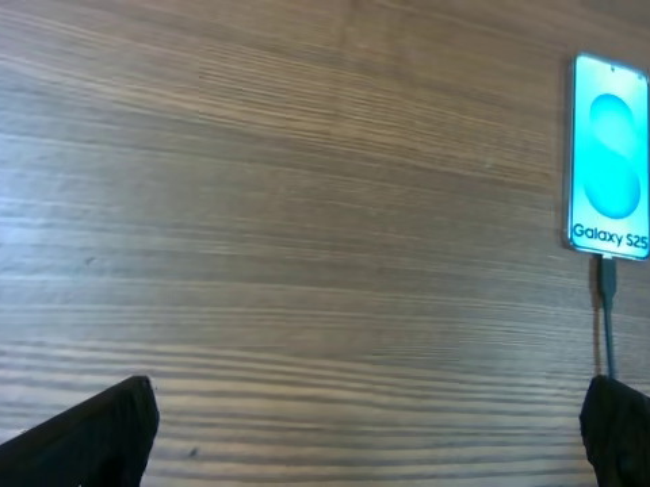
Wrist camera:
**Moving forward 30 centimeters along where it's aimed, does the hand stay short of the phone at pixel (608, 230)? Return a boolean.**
False

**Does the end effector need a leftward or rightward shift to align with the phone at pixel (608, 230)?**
right

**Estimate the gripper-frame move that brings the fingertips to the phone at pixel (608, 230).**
Right by 16.1 centimeters / down by 5.0 centimeters / forward by 20.2 centimeters

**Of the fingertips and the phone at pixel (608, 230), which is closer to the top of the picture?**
The phone at pixel (608, 230)

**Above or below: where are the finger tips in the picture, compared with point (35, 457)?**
Above

